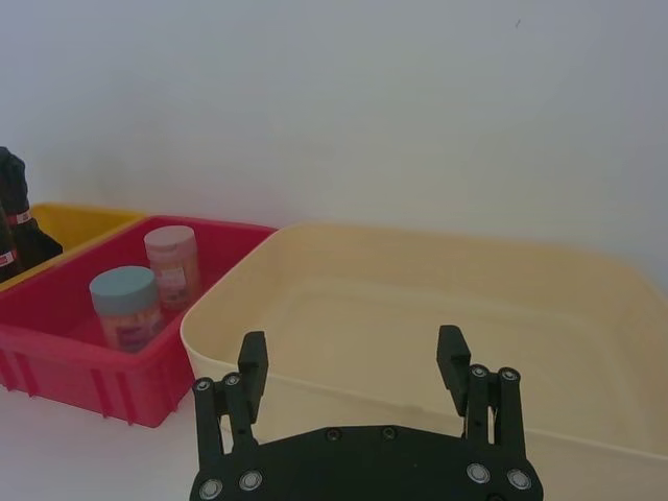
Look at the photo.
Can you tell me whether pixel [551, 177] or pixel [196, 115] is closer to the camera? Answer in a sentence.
Between pixel [196, 115] and pixel [551, 177], the nearer to the camera turns out to be pixel [551, 177].

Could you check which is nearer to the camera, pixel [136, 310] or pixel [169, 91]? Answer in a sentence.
Looking at pixel [136, 310] and pixel [169, 91], the camera sits closer to pixel [136, 310].

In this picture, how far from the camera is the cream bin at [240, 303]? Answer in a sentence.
From where the picture was taken, the cream bin at [240, 303] is about 37.4 cm away.

